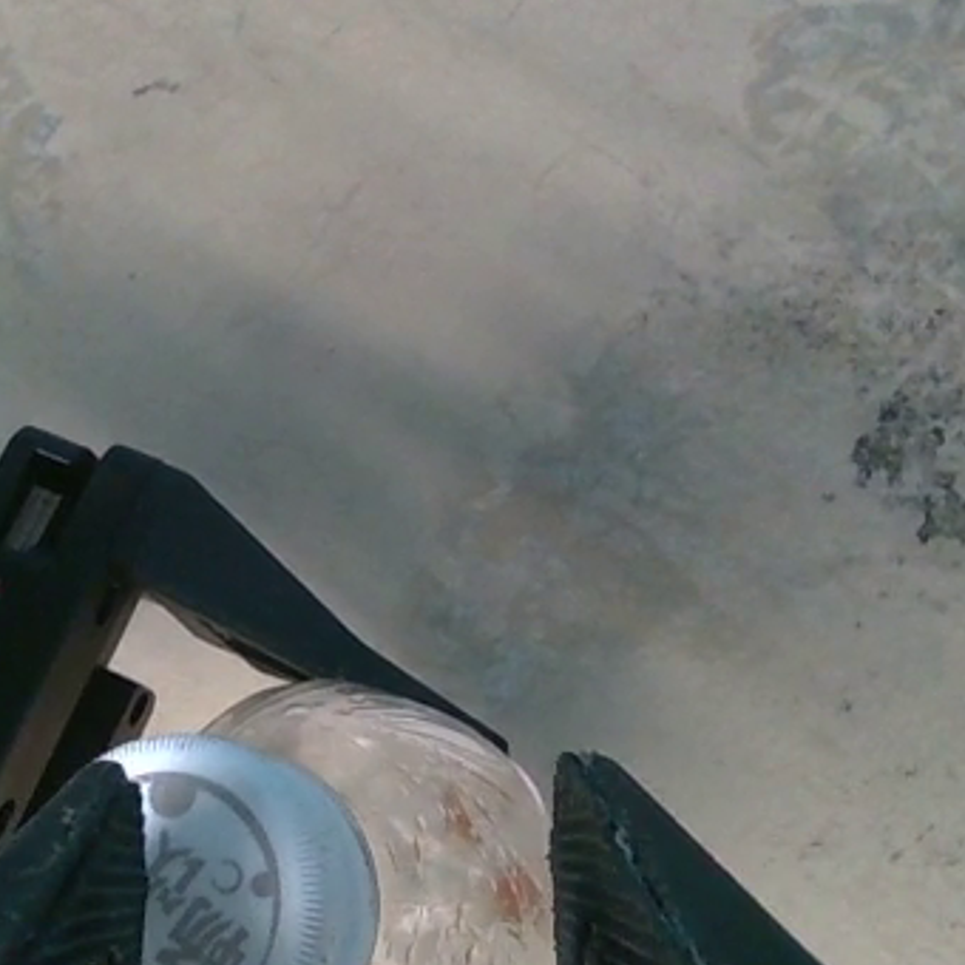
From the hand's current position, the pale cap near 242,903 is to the left.
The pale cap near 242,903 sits 4 inches from the camera.
